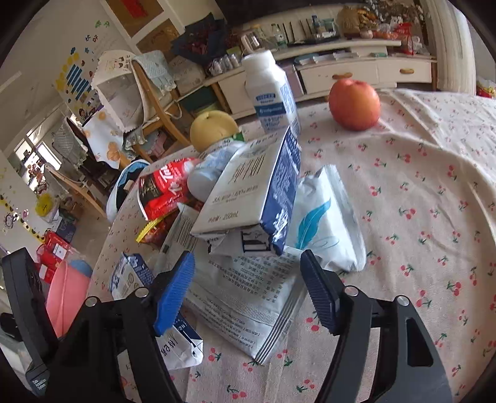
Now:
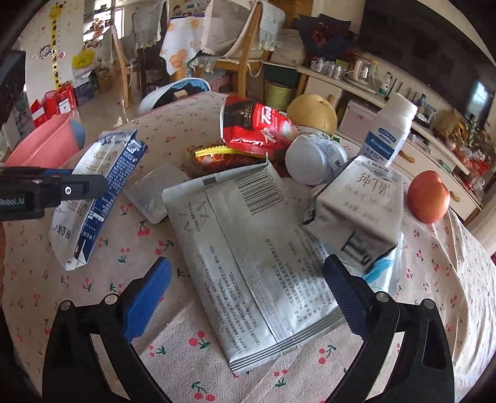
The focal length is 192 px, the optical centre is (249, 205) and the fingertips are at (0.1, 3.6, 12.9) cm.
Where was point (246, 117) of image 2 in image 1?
[152, 190]
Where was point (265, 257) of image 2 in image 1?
[215, 273]
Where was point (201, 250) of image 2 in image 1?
[185, 295]
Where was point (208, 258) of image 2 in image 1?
[191, 297]
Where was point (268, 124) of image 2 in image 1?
[172, 178]
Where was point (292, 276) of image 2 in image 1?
[238, 274]
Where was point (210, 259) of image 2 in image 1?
[192, 297]
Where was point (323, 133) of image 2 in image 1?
[224, 140]
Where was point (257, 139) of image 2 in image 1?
[168, 197]
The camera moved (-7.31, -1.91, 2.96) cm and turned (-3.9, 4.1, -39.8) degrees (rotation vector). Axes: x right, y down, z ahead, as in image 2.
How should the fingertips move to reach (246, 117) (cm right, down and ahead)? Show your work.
Same point in image 1: (152, 190)
Lens distortion: too large to triangulate
Estimated depth ≈ 16.0 cm
Right of the camera ≈ -0.3 cm
Down from the camera ≈ -7.9 cm
From the fingertips = (right, down, depth) - fingertips = (-0.3, -7.9, 16.0) - (0.1, 3.6, 12.9) = (-0.4, -11.5, 3.1) cm
Would the fingertips close on that exact spot? no
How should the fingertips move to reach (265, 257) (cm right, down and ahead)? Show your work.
Same point in image 1: (215, 273)
Lens distortion: small
Corrected for the turn = (215, 273) rotated by (3.9, -4.1, 39.8) degrees = (171, 219)
Shift in x = 171 - 265 = -94 px
Pixels from centre = 171 - 249 = -78 px
Depth = (focal length * move right - pixels from centre * move ahead) / shift = (192 * (-7.31) - (-78) * 2.96) / (-94) = (-1403.52 - (-230.88)) / (-94) = -1172.64 / (-94) = 12.5 cm
Right of the camera ≈ 1.1 cm
Down from the camera ≈ 3.5 cm
From the fingertips = (right, down, depth) - fingertips = (1.1, 3.5, 12.5) - (0.1, 3.6, 12.9) = (1.0, -0.1, -0.4) cm
Would the fingertips close on that exact spot? yes
